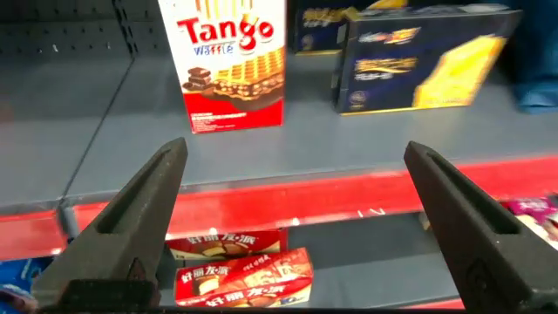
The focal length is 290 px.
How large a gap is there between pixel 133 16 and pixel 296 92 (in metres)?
0.26

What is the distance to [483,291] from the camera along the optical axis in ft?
0.25

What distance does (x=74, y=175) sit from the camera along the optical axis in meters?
0.27

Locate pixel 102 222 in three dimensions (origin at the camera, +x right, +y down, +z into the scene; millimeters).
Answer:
(-49, 19, 81)

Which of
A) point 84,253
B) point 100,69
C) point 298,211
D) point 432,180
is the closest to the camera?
point 84,253

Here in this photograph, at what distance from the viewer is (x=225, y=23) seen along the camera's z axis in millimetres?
238

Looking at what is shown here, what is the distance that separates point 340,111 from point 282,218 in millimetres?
148

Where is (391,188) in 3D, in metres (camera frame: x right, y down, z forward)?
(0.108, 0.033, 0.276)

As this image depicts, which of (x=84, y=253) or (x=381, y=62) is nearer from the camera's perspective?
(x=84, y=253)

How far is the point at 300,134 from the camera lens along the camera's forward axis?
316 millimetres

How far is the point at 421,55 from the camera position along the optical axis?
0.30m

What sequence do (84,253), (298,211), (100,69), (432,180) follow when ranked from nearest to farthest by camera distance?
(84,253), (432,180), (298,211), (100,69)

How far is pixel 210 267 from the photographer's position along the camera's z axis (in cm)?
51.7

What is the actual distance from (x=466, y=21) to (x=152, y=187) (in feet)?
1.07

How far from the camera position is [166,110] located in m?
0.34

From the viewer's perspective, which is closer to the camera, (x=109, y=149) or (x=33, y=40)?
(x=109, y=149)

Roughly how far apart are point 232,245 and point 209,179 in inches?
14.35

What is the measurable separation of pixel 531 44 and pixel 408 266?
473 millimetres

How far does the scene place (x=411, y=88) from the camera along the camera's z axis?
0.33m

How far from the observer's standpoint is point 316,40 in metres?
0.45

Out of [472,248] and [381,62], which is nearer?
[472,248]

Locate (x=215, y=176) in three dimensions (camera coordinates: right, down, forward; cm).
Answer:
(-5.7, 2.1, 26.8)

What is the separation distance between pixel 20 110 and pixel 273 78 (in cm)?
30.7
